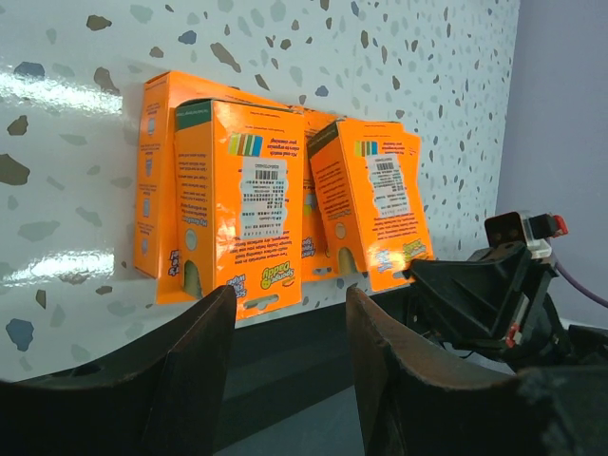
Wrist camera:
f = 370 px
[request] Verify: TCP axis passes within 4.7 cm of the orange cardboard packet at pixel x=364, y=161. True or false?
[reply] false
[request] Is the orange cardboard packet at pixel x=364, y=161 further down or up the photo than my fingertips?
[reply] up
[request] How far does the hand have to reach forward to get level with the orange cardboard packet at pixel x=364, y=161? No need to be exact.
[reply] about 15 cm
